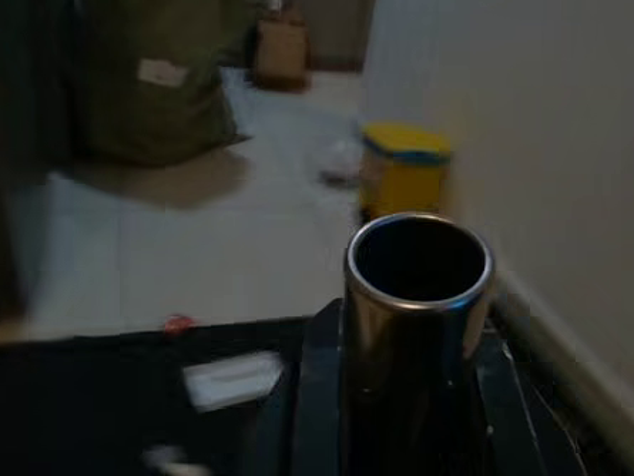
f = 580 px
Operator: What's the depth of the point at (506,429) in this frame (inches)? Tell me briefly.
Robot: Somewhere near 2.7 inches.
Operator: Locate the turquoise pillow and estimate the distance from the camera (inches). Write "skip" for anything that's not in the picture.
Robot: skip
